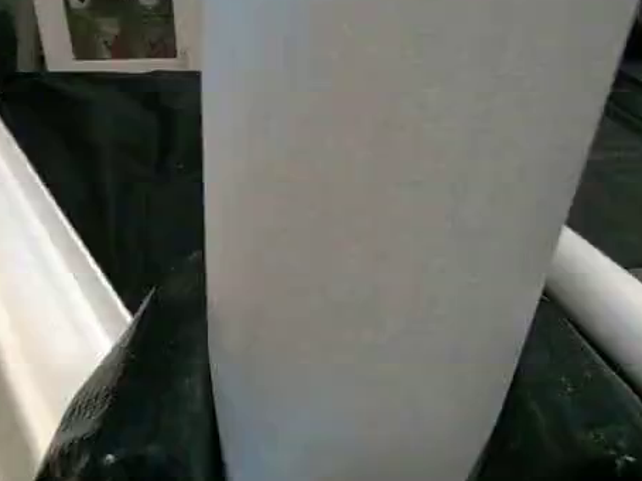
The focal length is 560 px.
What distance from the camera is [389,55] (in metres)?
0.047

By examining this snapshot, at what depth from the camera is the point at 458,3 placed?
0.045m

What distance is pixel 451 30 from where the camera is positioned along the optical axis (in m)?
0.046

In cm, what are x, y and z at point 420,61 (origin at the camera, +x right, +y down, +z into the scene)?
(0.8, -1.5, 4.7)

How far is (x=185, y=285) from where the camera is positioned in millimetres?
83

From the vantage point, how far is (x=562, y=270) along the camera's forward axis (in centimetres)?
26.4

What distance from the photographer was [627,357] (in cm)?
22.9

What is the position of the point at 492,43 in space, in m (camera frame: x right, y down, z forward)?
(0.014, -0.016, 0.047)

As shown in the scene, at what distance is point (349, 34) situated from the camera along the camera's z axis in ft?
0.152

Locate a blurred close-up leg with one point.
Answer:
(402,214)

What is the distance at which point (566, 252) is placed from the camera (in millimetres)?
266
